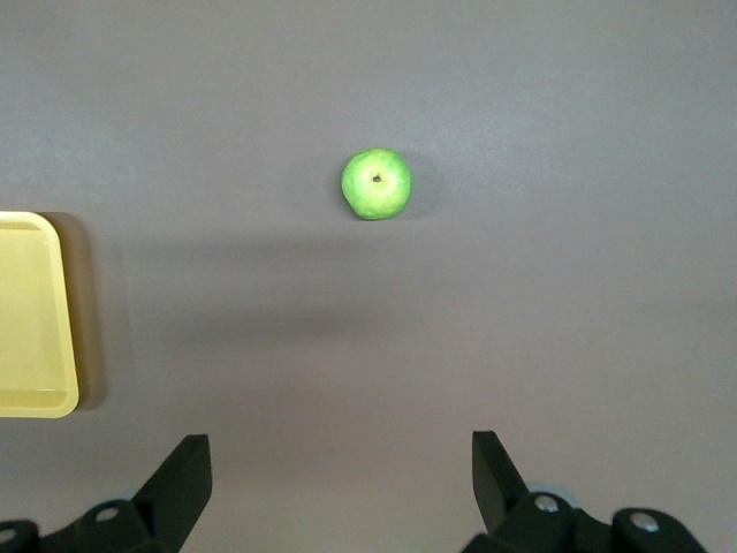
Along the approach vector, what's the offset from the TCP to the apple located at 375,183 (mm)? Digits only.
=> 308
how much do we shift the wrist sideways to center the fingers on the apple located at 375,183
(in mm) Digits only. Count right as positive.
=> 19
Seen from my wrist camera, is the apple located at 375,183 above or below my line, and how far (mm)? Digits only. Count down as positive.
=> -121
